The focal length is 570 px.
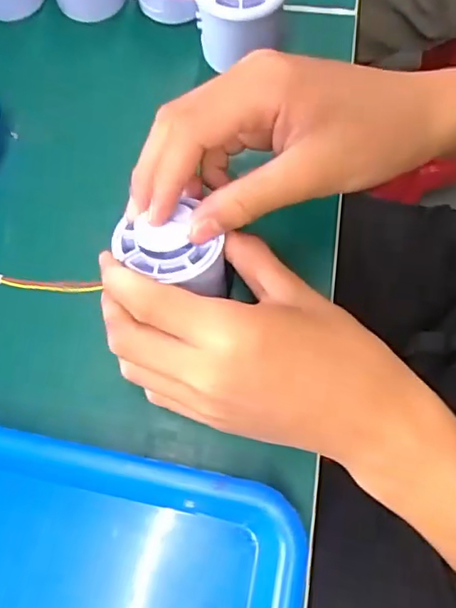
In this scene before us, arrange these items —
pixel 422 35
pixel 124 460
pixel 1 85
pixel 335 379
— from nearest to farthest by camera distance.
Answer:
pixel 335 379 < pixel 124 460 < pixel 1 85 < pixel 422 35

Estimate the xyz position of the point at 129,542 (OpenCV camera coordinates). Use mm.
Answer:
(-51, 122, 296)

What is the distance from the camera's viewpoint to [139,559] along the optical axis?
0.293 meters

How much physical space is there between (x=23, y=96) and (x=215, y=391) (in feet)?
0.834

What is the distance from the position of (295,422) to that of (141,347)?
7.7 centimetres

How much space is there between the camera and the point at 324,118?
24.8 cm

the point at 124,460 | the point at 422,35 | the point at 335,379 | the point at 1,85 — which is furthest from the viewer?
the point at 422,35

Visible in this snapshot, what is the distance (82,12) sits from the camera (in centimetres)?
38.6

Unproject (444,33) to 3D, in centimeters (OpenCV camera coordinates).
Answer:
(25.3, -31.8, 66.5)

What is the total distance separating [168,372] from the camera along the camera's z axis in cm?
25.8

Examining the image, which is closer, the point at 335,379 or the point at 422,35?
the point at 335,379

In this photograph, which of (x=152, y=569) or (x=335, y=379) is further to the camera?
(x=152, y=569)

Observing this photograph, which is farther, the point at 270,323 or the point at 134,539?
the point at 134,539

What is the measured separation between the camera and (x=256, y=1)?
1.048 ft

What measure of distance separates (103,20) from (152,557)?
34.4cm

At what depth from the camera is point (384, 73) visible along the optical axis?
0.263m

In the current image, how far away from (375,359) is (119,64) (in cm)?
26.9

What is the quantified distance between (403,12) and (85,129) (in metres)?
0.451

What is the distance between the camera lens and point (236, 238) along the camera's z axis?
280 mm

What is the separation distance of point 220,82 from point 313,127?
46 millimetres

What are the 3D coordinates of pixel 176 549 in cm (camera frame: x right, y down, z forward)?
(-2.7, 12.4, 29.2)

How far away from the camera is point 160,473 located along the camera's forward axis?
11.00 inches

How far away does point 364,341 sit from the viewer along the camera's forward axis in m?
0.260
